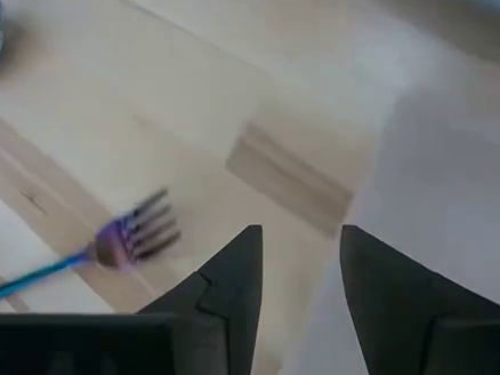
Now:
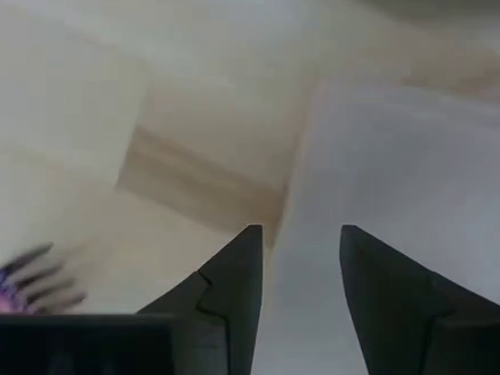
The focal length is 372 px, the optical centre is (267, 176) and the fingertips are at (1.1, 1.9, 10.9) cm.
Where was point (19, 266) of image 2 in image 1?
[142, 210]
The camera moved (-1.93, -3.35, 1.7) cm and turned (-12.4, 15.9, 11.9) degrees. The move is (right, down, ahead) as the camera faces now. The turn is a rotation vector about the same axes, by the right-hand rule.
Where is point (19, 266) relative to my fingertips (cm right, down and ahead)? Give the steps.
Same point in image 1: (142, 210)
Lens distortion: small
Corrected for the turn = (142, 210) rotated by (12.4, -15.9, -11.9) degrees = (16, 169)
Shift in y = 169 − 266 = -97 px
Pixels from centre = 169 − 176 = -7 px
Depth = (focal length × move down − pixels from centre × move ahead) / shift = (372 × (-3.35) − (-7) × 1.7) / (-97) = (-1246.2 − (-11.9)) / (-97) = -1234.3 / (-97) = 12.7 cm
Right of the camera = (x − centre x) × depth / focal length = (19 − 267) × 12.7 / 372 = -8.5 cm
Down from the camera = (y − centre y) × depth / focal length = (266 − 176) × 12.7 / 372 = 3.1 cm
From the fingertips = (right, down, depth) − fingertips = (-8.5, 3.1, 12.7) − (1.1, 1.9, 10.9) = (-9.6, 1.2, 1.8) cm
Between the fingers? no
